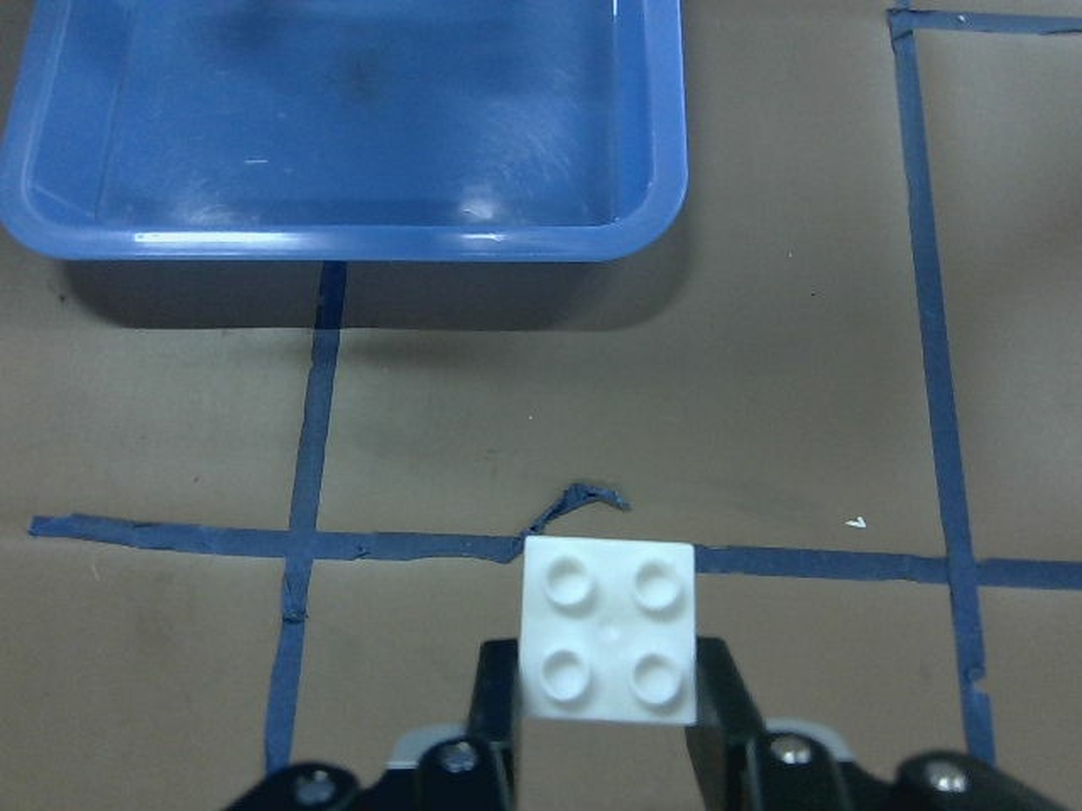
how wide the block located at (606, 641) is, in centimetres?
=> 3 centimetres
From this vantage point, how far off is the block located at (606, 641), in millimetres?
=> 139 millimetres
